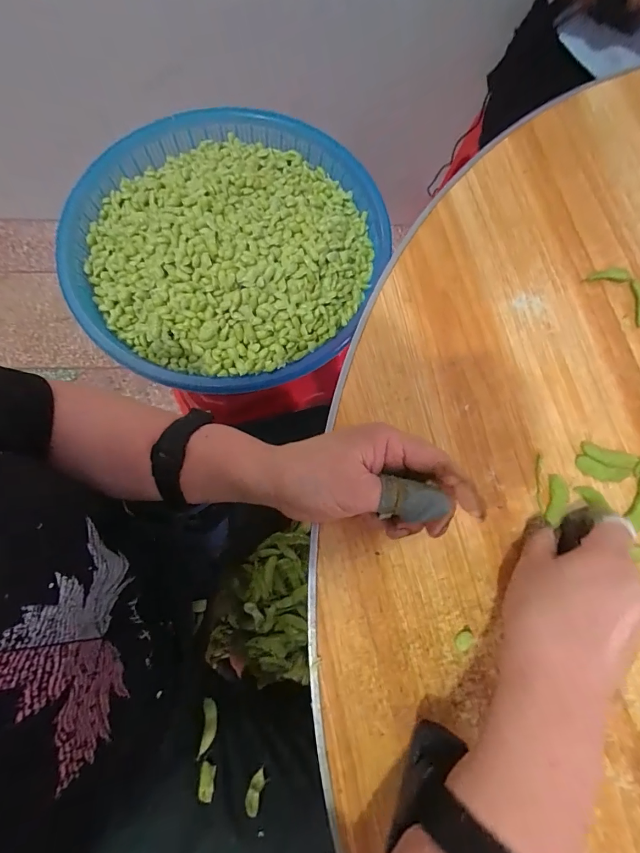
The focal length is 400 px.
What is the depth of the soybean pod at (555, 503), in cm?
31.3
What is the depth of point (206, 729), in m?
0.44
